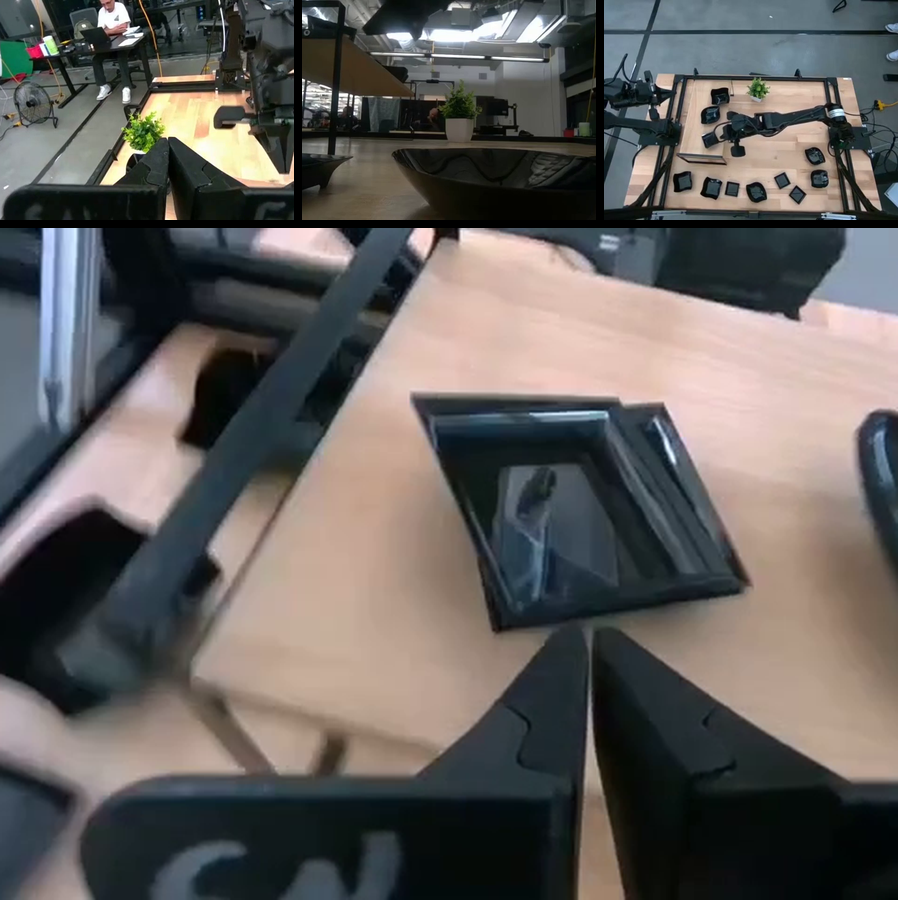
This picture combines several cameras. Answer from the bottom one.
I'm wondering whether the square plate near 575,508 is less wide than 9.1 centimeters.
yes
How far away from the viewer does the square plate near 575,508 sit, in centimeters? Leave out the unit.
16.0
